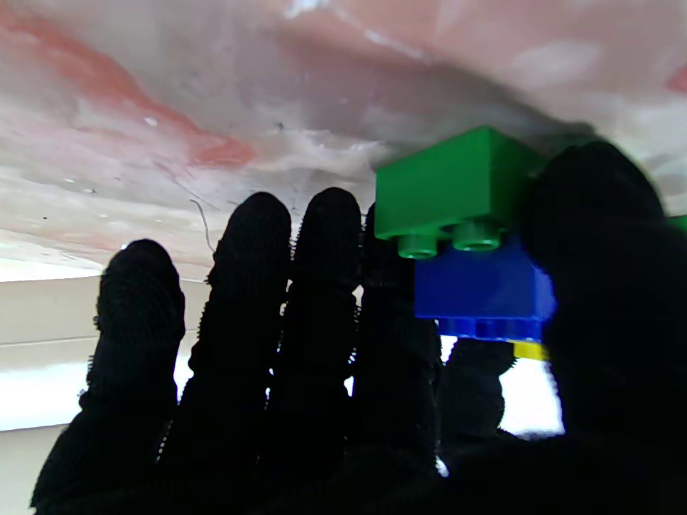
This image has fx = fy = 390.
Less than 180 millimetres between the lens and the green brick at (x=455, y=183)? True or false?

true

What distance separates the blue brick at (x=480, y=290) from the camera?

96 millimetres

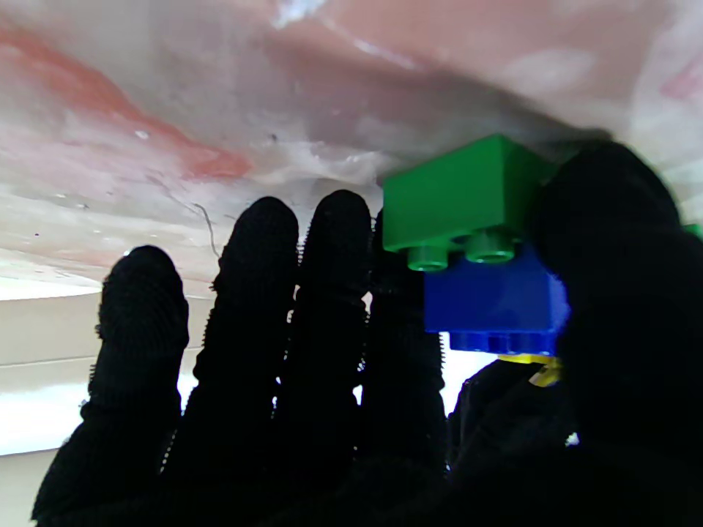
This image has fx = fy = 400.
Less than 90 millimetres between the lens and the spot at (x=177, y=58)? True or false?

true

What distance separates the blue brick at (x=492, y=304) from the camera?

98 millimetres

